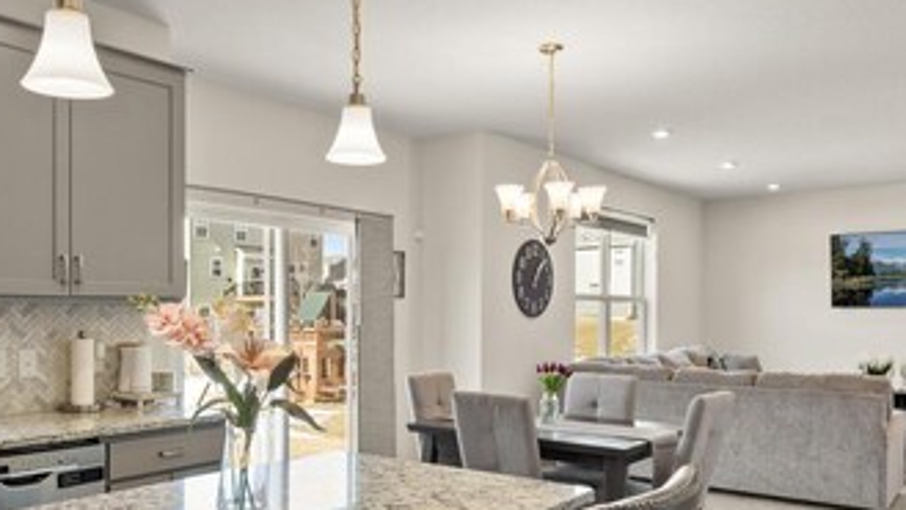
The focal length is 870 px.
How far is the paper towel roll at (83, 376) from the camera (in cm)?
367.6
